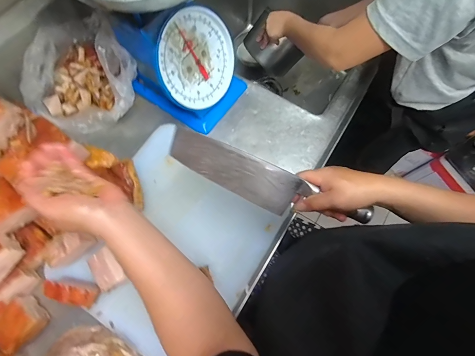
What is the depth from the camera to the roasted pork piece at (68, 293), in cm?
47.4
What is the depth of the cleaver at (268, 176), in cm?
45.1
